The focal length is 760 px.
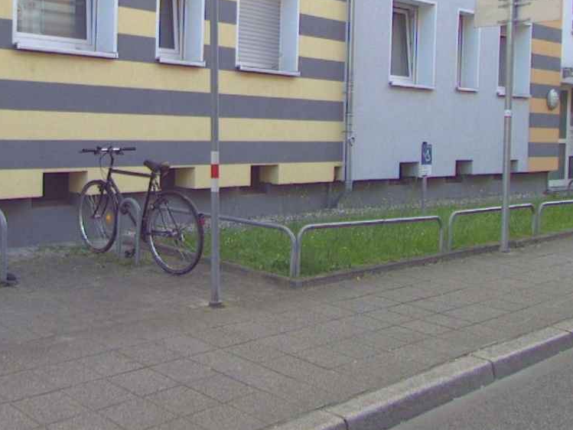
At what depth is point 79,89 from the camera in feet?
24.4

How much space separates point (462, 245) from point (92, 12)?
467 cm

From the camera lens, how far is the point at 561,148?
16595 mm

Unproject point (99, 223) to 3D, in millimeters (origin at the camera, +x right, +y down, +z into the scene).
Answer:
(-1919, 102, 7698)

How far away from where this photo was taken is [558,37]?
16121 mm

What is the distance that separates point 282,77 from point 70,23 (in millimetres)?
3221

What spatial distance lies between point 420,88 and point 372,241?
16.4 ft

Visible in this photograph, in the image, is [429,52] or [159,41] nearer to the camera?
[159,41]

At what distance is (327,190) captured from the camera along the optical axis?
11361mm

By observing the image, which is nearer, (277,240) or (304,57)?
(277,240)

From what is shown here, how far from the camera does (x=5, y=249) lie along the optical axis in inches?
274

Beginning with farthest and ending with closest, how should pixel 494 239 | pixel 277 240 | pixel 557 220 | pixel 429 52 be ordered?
pixel 429 52
pixel 557 220
pixel 494 239
pixel 277 240

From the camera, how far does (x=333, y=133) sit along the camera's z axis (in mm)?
11083

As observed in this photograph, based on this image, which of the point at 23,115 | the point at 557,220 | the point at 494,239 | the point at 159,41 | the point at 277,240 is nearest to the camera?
the point at 23,115

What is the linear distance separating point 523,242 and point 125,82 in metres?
5.00

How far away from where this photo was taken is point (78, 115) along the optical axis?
7.51 metres

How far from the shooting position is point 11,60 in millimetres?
6797

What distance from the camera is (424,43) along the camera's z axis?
515 inches

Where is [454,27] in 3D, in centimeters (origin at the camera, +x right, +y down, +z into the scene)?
(276, -303, 1325)

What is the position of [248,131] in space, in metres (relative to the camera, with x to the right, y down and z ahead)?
(-0.49, -1.01, 9.65)

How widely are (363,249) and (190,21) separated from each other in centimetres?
331

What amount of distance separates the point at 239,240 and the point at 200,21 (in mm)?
2720

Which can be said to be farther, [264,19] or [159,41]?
[264,19]
